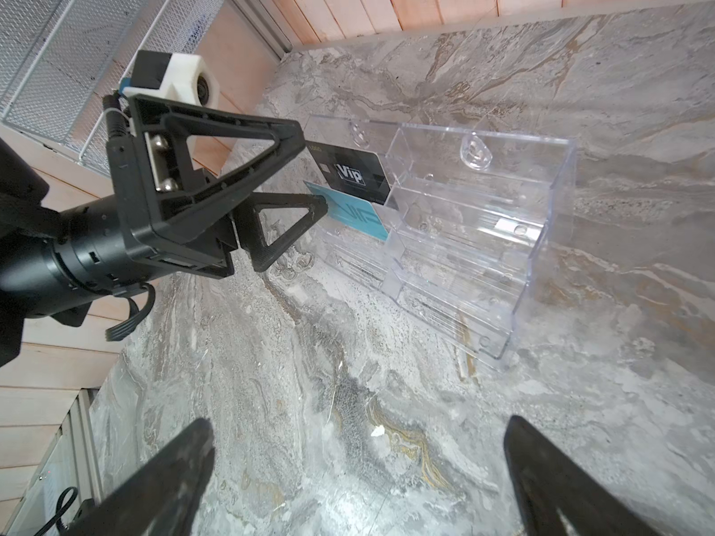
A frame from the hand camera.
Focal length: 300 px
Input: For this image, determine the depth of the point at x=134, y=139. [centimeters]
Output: Its depth is about 13.7 centimeters.
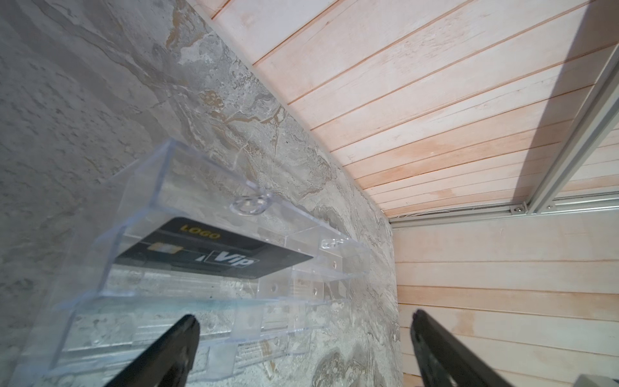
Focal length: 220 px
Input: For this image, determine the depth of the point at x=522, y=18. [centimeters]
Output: Its depth is about 24.5 centimeters.
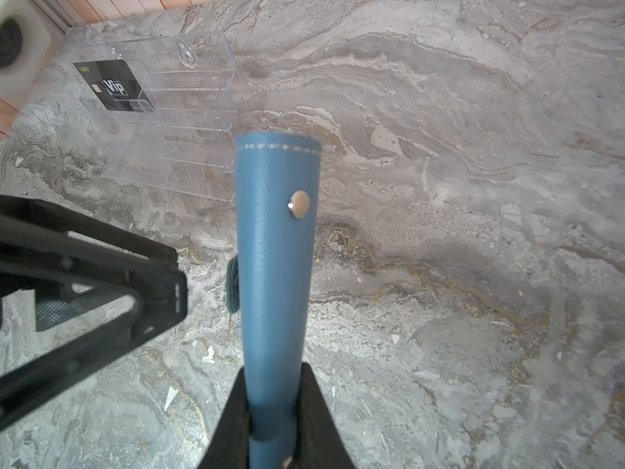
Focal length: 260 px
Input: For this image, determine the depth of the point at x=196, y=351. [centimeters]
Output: Its depth is about 22.7 centimeters.
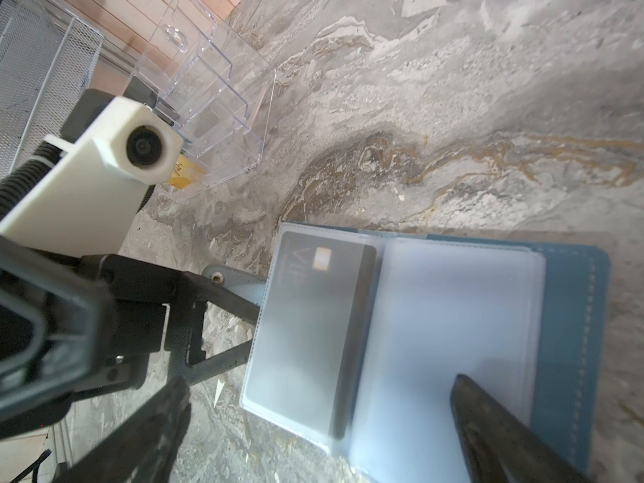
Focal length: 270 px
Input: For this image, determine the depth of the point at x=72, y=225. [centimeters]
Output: Its depth is about 12.9 centimeters.
